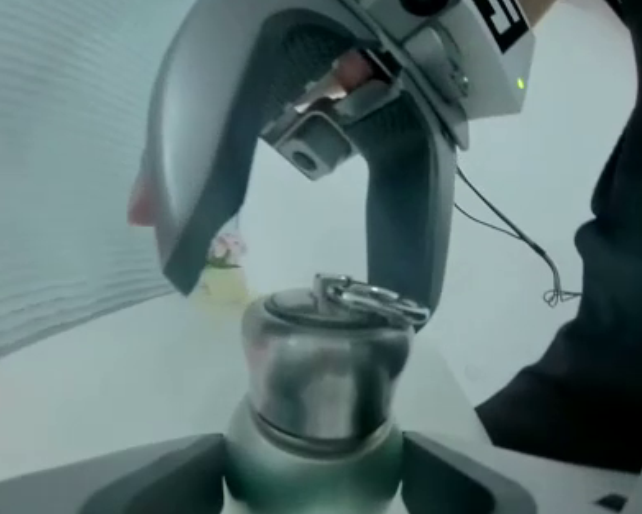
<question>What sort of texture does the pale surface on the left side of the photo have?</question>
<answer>It is covered in fine, roughly parallel ridges or lines.</answer>
<question>How far is the travel cup seen at [312, 498] from the steel lid seen at [322, 358], in millimeters?</question>
<answer>44 millimeters</answer>
<question>How much distance separates the camera from point [375, 229], in millimeters?</question>
<answer>104 millimeters</answer>
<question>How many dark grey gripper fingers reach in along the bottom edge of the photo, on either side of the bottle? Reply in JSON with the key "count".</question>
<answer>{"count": 2}</answer>
<question>Depth to the travel cup seen at [312, 498], please. Report lengths in millimeters.</question>
<answer>47 millimeters</answer>
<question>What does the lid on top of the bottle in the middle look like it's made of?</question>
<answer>Shiny silver metal</answer>
